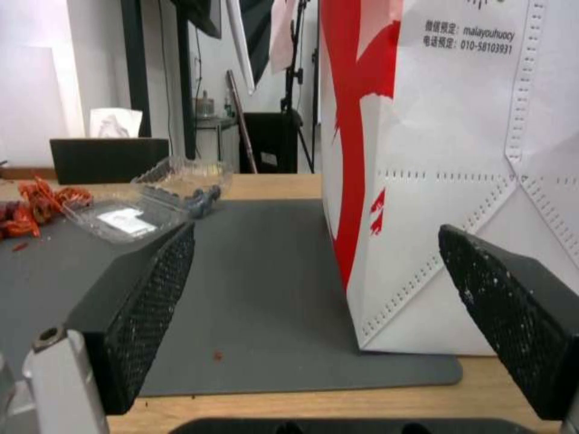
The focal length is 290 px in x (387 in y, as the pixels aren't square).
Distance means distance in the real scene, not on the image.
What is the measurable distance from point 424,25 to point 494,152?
0.07 m

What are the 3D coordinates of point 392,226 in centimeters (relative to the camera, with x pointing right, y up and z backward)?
(6.1, -0.4, -17.6)

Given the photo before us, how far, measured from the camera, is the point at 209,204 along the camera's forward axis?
1.573ft

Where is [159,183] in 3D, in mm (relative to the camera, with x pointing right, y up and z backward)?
(-263, 52, -592)

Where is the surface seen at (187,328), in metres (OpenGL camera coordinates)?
(-0.082, -0.067, -0.237)

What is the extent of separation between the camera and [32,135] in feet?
2.38

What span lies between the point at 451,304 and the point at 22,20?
97.4 centimetres

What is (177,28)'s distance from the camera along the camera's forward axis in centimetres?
126.8

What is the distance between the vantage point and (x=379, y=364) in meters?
0.19

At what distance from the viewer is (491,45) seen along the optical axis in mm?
155

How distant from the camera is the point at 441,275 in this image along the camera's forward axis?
18.1 cm

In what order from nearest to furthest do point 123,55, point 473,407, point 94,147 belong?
point 473,407
point 94,147
point 123,55

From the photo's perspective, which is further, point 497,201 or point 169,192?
point 169,192

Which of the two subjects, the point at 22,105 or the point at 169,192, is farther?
the point at 22,105

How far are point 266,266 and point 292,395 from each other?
156mm

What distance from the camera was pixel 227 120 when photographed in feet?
7.00

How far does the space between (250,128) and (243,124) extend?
144 millimetres

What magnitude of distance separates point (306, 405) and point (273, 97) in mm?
2779

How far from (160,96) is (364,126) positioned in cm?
122.6

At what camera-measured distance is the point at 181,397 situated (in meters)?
0.18

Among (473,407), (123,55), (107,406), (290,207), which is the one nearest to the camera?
(107,406)

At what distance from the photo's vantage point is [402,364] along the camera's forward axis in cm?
19.0

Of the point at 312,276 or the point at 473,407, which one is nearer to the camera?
the point at 473,407
